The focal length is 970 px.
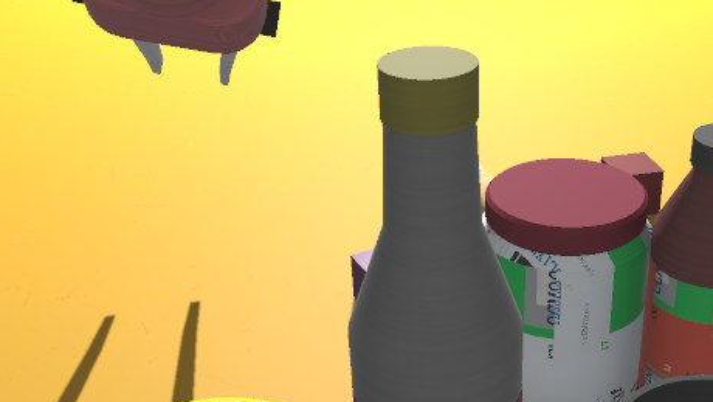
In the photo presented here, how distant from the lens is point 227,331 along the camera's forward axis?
581 mm

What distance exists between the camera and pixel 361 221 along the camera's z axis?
69.3 centimetres

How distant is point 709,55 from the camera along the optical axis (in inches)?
37.92

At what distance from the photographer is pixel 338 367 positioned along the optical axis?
542mm

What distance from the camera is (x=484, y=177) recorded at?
0.686m

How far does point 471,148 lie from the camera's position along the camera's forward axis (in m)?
0.292
